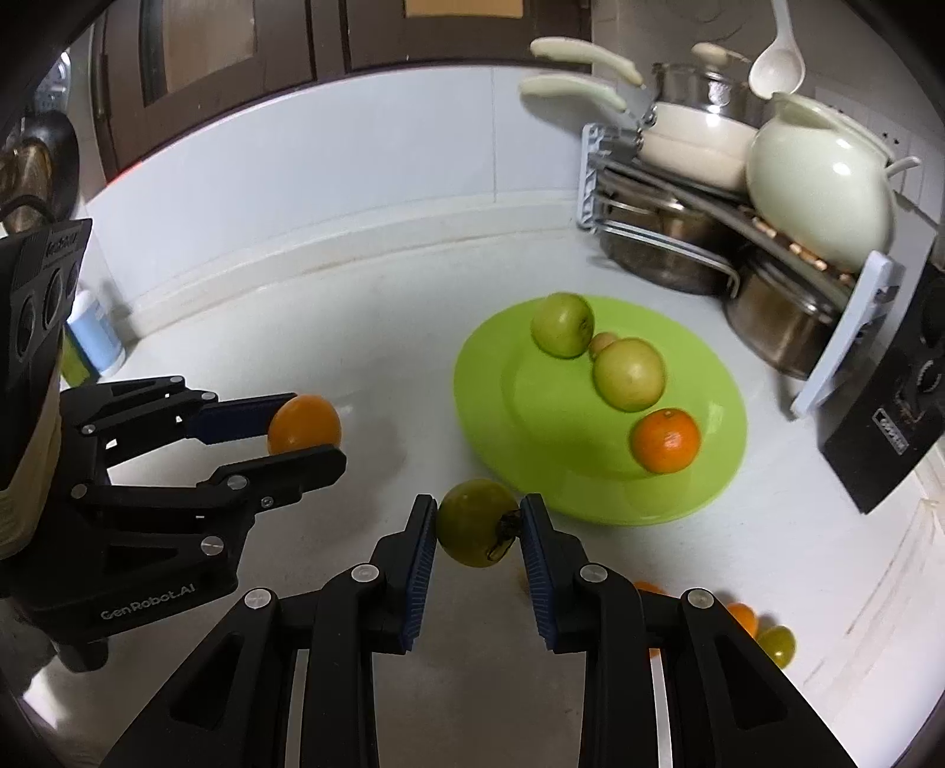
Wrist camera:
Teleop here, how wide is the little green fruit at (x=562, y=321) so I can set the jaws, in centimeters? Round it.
Somewhere near 5 centimeters.

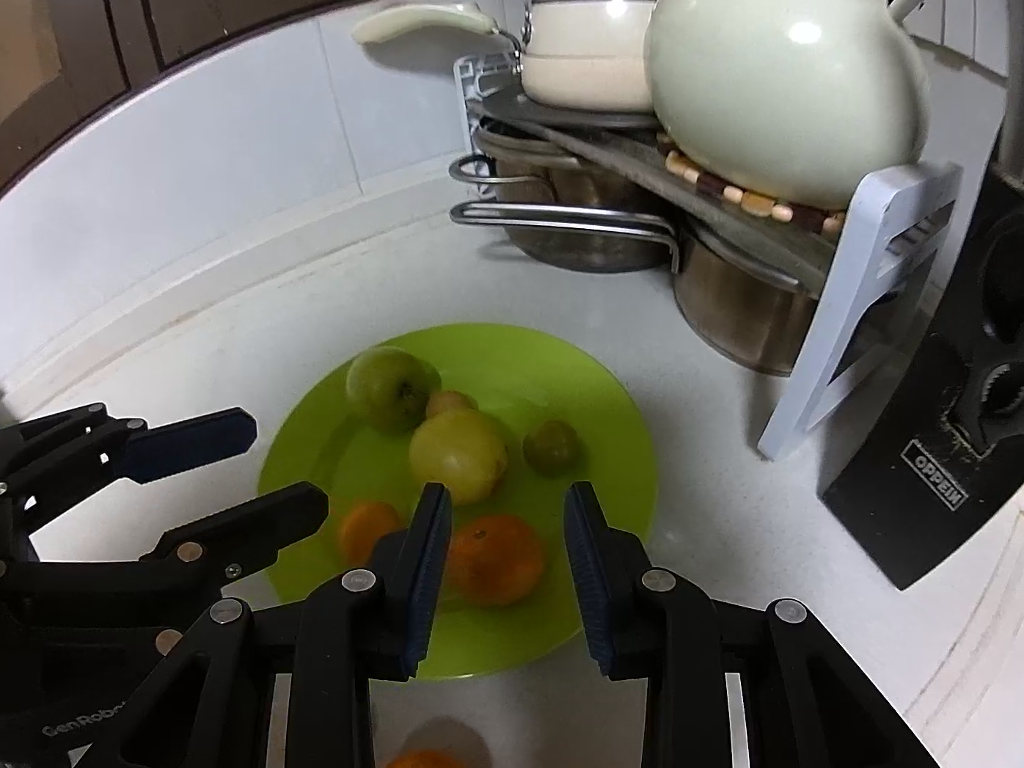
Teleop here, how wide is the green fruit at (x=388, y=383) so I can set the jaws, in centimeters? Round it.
Somewhere near 5 centimeters.

